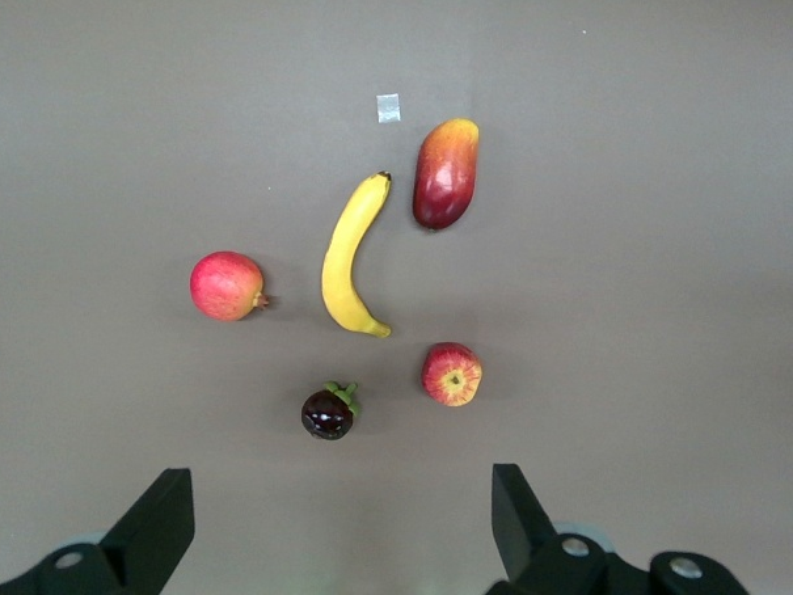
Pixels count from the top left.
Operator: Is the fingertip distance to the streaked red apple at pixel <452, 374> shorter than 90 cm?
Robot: Yes
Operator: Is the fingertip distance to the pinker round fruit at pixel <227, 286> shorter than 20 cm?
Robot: No
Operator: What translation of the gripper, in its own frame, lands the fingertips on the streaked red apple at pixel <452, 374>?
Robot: 9.2 cm right / 6.8 cm down / 38.8 cm forward
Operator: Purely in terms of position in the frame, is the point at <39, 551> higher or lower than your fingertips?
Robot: Lower
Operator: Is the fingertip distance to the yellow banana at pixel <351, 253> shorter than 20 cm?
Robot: No
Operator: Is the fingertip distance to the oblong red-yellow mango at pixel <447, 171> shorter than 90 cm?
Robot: Yes
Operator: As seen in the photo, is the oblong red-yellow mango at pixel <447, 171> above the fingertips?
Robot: Yes
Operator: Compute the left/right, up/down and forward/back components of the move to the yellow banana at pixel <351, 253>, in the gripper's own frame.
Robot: 1.9 cm left / 6.3 cm up / 41.1 cm forward
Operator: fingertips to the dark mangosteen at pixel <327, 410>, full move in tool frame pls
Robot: 4.8 cm left / 11.4 cm down / 40.2 cm forward
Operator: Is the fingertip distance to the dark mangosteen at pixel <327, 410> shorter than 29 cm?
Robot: No
